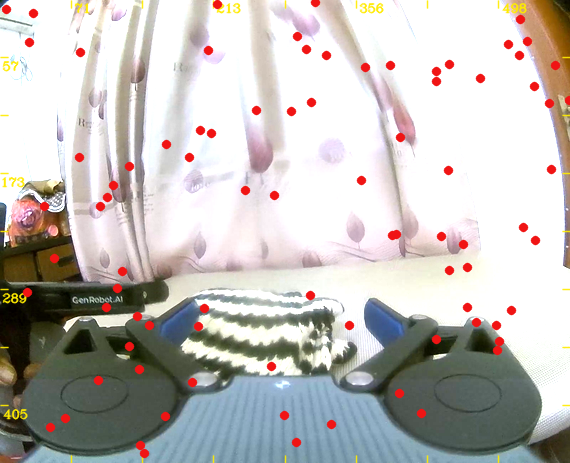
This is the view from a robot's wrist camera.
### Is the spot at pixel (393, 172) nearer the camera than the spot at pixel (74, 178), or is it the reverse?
spot at pixel (393, 172)

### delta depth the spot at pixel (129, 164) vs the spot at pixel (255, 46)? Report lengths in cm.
17.9

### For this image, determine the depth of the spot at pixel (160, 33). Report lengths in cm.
70.0

